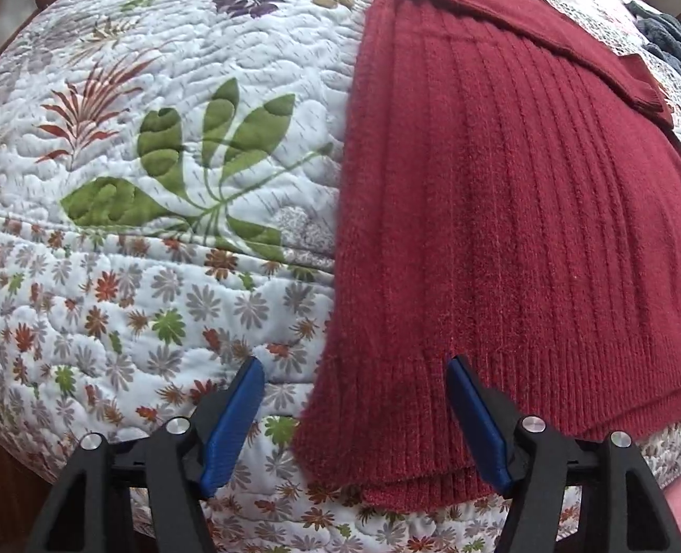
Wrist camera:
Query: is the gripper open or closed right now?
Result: it's open
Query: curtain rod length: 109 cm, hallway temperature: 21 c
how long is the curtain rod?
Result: 109 cm
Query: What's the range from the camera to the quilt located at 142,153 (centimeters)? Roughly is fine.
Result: about 13cm
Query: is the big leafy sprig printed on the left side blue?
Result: no, the big leafy sprig is green.
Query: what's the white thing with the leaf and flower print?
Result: a quilt
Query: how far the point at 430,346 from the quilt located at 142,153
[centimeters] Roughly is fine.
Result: about 16cm
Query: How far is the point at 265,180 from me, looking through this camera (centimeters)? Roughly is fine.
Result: about 13cm
